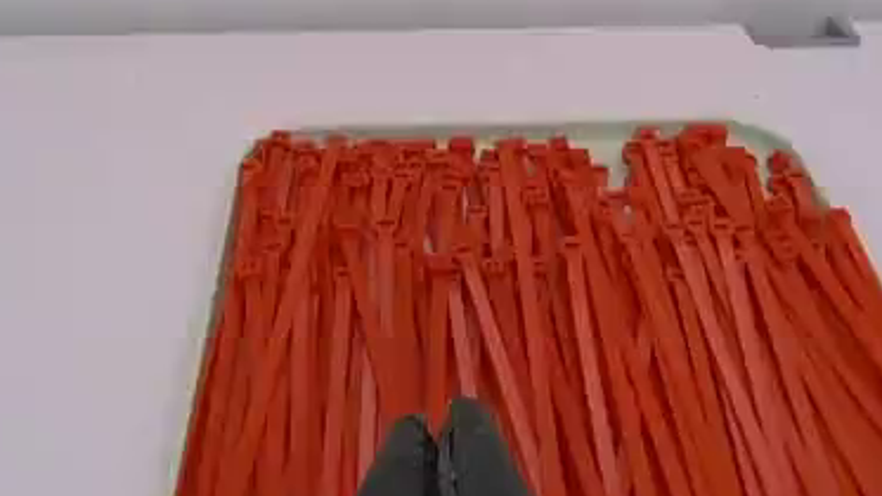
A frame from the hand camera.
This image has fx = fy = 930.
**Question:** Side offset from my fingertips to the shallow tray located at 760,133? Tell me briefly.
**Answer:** Probably 16.0 cm right.

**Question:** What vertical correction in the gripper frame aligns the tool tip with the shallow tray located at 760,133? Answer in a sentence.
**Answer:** It's 13.3 cm down in the gripper's frame.

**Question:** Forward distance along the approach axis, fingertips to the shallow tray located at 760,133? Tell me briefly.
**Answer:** Still 33.5 cm.

